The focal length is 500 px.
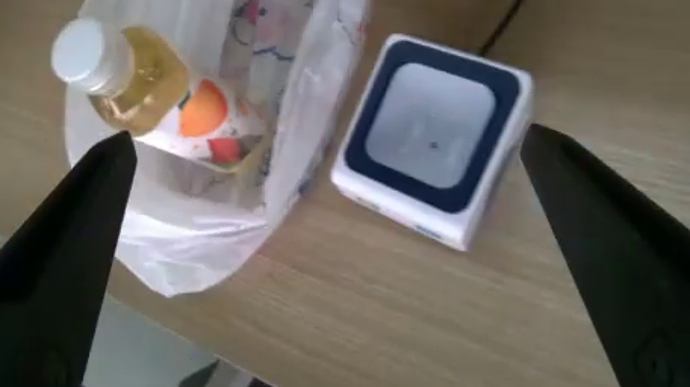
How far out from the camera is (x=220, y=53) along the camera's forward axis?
41.2cm

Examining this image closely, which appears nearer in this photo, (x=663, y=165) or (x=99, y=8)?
(x=663, y=165)

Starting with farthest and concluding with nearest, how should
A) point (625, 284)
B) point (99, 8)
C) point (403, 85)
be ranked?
point (99, 8) → point (403, 85) → point (625, 284)

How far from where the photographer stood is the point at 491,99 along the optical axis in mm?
292

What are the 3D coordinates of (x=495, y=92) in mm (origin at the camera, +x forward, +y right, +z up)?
(293, 85, 58)

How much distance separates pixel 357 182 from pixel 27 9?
0.47m

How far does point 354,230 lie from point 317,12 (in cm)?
15.3

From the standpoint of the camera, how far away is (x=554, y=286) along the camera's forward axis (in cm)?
31.9

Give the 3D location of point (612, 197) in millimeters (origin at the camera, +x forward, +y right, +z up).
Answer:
(97, 48, -1)

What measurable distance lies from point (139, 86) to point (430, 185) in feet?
0.58

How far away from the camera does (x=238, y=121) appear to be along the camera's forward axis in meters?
0.35

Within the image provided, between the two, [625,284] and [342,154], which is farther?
[342,154]

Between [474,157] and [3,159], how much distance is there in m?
0.47

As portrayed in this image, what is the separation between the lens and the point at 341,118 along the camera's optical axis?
0.38 metres

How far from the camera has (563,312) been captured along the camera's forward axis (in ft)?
1.03

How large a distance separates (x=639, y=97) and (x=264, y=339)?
0.966 feet

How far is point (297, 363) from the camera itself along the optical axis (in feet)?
1.15

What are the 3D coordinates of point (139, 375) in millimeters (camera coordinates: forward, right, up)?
(1192, -505, -451)

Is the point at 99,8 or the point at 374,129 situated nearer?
the point at 374,129

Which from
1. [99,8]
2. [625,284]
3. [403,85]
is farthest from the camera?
[99,8]

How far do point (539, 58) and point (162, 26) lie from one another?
0.30 m

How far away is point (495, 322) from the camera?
323 millimetres

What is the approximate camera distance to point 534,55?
1.149 ft
